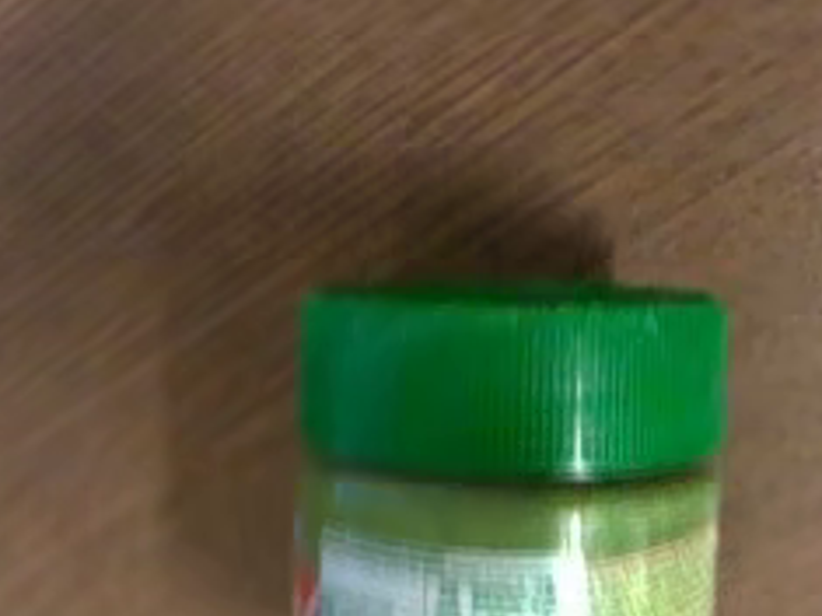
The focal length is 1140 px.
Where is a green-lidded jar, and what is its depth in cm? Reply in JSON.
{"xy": [512, 404], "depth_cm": 15.0}
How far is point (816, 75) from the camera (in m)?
0.195
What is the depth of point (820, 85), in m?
0.195
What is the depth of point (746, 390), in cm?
20.7
